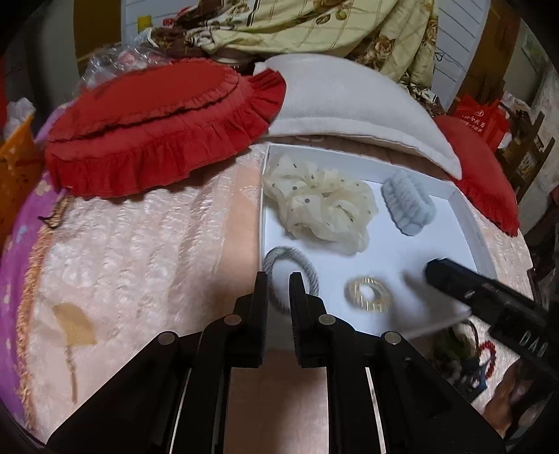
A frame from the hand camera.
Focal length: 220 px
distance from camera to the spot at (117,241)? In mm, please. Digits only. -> 169
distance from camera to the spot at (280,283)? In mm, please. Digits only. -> 175
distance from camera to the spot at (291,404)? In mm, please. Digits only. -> 120
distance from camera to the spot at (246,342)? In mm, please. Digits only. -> 68
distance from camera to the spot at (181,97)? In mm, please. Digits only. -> 188
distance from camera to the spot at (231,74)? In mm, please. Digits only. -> 234
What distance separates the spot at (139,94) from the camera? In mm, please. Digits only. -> 180
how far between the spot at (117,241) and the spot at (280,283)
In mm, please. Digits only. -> 162
